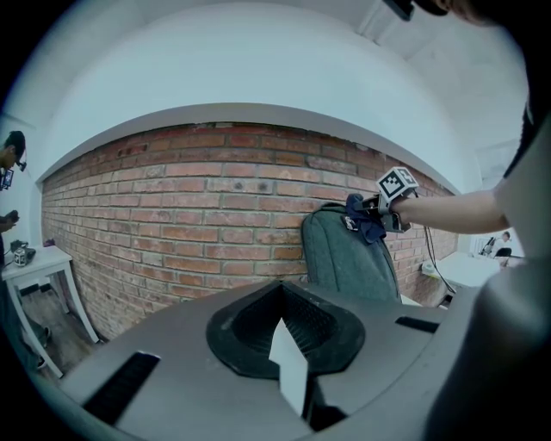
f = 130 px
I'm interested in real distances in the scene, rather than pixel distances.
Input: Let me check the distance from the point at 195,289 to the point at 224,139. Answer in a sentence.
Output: The estimated distance from the point at 224,139 to the point at 195,289 is 22.8 inches.
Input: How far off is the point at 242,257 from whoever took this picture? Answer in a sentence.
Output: The camera's distance to the point at 242,257 comes out to 17.2 inches.
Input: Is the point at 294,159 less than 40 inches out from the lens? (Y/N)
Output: Y
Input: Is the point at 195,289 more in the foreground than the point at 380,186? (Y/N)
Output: N
